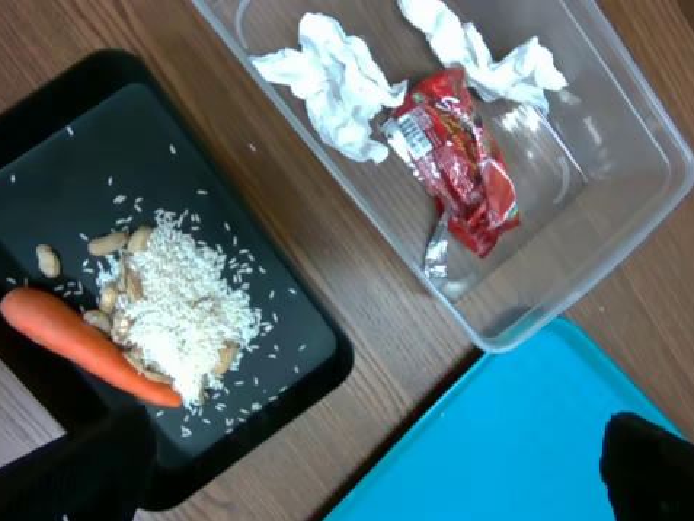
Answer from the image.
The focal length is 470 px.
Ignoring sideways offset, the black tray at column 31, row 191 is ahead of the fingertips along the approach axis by 24.3 centimetres.
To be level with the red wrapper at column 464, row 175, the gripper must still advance 27.1 centimetres.
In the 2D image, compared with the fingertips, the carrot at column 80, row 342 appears higher.
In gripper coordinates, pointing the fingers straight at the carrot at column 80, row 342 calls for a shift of 20.4 centimetres left and 11.6 centimetres down.
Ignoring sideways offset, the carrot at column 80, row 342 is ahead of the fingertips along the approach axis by 19.1 centimetres.
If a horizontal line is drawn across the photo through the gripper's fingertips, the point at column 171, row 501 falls below it.
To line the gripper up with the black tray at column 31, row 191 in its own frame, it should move 24.4 centimetres left and 2.6 centimetres down.
